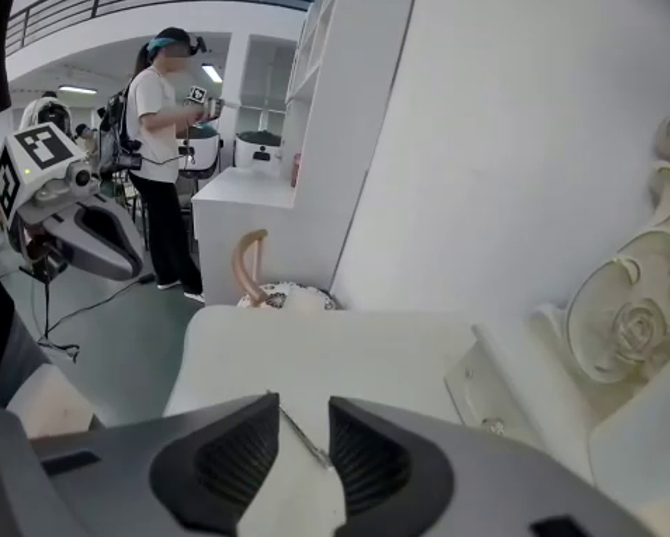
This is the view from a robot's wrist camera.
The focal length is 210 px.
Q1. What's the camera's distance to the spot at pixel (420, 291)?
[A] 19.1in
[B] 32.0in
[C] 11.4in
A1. [A] 19.1in

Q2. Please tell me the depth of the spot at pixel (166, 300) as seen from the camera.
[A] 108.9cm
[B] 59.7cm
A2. [A] 108.9cm

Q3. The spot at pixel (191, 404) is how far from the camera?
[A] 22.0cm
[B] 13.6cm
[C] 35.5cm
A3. [B] 13.6cm

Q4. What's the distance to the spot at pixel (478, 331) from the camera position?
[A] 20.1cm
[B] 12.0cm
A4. [A] 20.1cm

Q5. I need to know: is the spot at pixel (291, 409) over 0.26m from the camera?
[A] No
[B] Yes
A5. [A] No

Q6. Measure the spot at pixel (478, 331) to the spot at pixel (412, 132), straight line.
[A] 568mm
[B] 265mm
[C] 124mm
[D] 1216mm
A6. [A] 568mm

